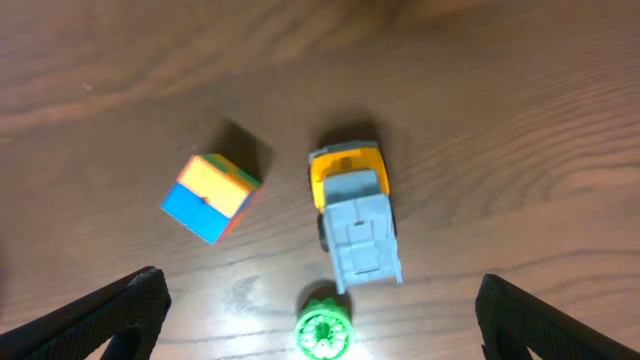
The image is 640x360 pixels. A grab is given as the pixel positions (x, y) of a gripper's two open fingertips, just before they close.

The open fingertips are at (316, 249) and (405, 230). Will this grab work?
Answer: Yes

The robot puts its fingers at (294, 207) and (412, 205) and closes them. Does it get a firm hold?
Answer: Yes

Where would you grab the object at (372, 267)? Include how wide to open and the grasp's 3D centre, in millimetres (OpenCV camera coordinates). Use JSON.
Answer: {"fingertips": [[311, 220], [399, 203]], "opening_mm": 66, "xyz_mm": [28, 24, 240]}

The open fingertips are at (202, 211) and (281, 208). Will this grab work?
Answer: No

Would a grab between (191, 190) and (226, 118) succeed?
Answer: No

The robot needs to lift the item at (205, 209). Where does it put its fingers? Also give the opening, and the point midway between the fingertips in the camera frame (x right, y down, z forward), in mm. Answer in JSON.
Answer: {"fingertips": [[178, 167], [260, 219]], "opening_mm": 81, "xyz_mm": [-82, 13, 270]}

